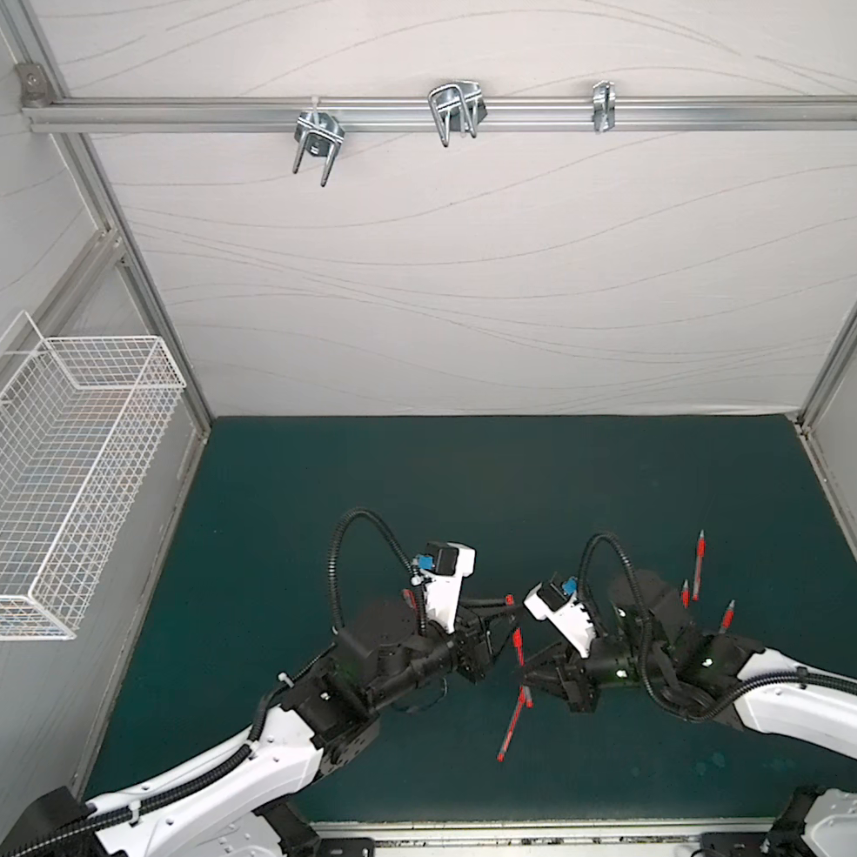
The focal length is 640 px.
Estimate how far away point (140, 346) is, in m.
0.78
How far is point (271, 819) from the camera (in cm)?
65.8
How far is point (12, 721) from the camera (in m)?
0.76
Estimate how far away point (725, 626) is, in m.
0.95
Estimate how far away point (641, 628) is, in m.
0.64
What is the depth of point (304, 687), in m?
0.61
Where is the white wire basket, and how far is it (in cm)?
(12, 514), 70.0 cm
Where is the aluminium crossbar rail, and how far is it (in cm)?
(39, 113), 78.7 cm
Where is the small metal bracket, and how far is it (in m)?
(605, 117), 0.797 m
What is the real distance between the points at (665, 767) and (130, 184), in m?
1.10
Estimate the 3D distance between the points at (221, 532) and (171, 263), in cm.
43.8
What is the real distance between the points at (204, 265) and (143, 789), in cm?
80.4
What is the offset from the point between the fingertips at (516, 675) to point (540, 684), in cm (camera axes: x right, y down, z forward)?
2.8, 0.4, -1.9
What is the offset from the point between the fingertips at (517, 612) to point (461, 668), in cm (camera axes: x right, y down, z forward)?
-6.4, 4.6, -6.8
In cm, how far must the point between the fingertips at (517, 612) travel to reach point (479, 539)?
11.2
